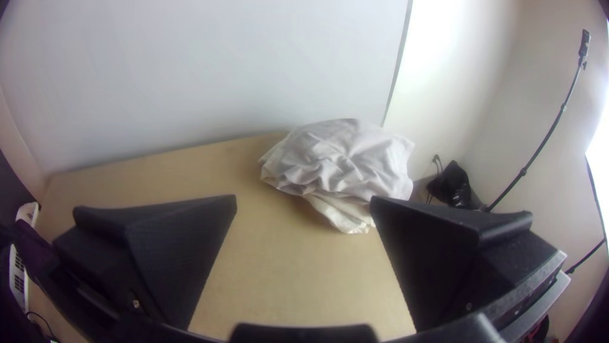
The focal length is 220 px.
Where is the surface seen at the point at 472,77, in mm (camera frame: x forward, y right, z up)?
(875, 899, 364)

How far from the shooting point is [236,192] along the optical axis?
1.571 ft

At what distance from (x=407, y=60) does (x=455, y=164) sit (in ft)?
3.630

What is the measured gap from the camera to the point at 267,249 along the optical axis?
386 millimetres

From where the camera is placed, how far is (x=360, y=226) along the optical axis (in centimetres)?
38.2

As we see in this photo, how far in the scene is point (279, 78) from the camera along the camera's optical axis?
64.8cm

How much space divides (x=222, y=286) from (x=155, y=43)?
616 millimetres

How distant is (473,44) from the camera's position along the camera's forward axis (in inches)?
28.65

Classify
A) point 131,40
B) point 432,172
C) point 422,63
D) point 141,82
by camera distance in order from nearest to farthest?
point 131,40
point 141,82
point 422,63
point 432,172

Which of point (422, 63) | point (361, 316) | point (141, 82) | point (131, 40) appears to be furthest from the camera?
point (422, 63)

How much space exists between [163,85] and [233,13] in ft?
0.967

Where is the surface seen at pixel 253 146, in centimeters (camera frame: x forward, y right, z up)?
(59.2, -14.3, -0.2)

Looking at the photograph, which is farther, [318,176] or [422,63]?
[422,63]

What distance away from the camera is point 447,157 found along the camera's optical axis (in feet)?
4.413

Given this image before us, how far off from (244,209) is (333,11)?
576 mm

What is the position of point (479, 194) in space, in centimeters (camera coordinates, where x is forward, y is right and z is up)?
(127.5, 136.8, -38.6)

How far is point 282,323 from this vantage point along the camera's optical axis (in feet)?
0.916

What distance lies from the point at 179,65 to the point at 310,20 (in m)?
0.396

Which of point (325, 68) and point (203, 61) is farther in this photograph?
point (325, 68)

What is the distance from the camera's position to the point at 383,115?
0.880 m

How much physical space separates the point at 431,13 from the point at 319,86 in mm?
523

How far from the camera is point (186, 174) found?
51.0 centimetres

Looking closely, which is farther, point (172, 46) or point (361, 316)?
point (172, 46)
